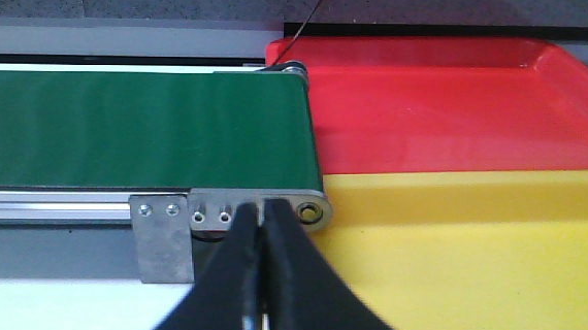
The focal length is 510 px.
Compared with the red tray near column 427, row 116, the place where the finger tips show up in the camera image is lower.
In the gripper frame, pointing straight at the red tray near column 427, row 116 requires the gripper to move down.
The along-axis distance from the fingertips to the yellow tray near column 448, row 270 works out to 0.169 m.
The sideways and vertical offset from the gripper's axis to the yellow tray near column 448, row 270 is 0.115 m to the right and 0.142 m down.
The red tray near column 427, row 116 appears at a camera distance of 0.498 m.
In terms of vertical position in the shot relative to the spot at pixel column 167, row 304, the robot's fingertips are further up.
